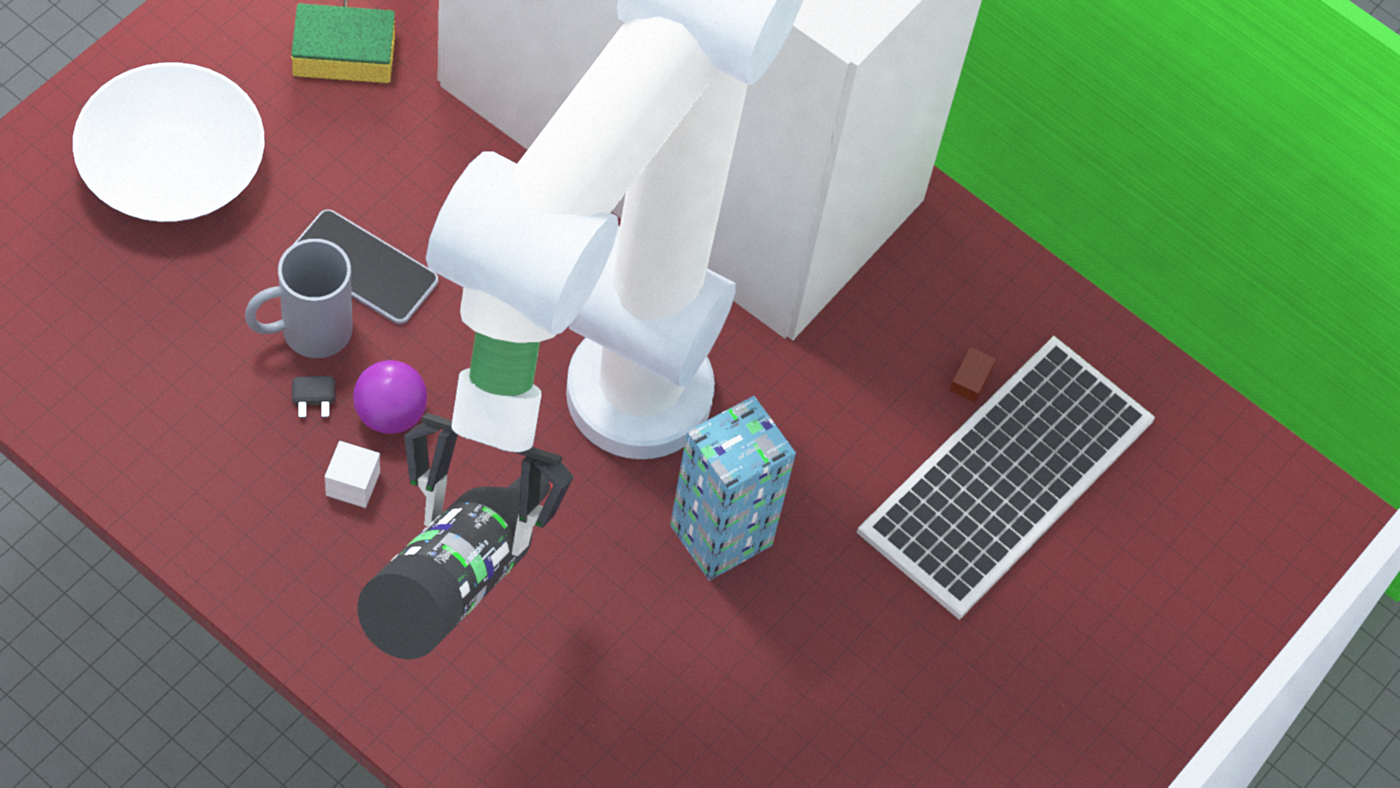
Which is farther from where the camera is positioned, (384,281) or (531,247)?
(384,281)

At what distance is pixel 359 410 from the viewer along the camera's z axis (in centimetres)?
276.8

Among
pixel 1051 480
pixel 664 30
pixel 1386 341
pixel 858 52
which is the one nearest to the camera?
pixel 664 30

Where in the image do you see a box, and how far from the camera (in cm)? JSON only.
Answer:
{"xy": [731, 487], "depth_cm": 259.3}

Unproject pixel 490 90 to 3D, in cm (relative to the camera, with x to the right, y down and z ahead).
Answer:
(-21.1, -30.6, 293.9)

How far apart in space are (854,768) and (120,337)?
0.82 meters

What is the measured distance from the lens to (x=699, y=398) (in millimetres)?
2815

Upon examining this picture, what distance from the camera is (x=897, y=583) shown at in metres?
2.78

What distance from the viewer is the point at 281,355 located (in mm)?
2837

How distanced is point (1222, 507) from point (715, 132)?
0.74 meters

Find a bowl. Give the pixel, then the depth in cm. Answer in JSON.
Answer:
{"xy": [168, 142], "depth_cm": 293.7}

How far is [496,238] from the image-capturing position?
2315 mm

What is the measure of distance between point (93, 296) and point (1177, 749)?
3.712 ft

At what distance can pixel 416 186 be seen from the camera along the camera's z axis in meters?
2.94

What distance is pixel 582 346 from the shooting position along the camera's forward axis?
2.83 meters

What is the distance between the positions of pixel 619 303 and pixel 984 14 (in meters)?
0.92

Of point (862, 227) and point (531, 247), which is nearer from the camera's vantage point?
point (531, 247)

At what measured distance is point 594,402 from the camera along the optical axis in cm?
280.3

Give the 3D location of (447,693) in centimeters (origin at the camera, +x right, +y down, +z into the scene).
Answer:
(-23.3, 27.6, 268.3)
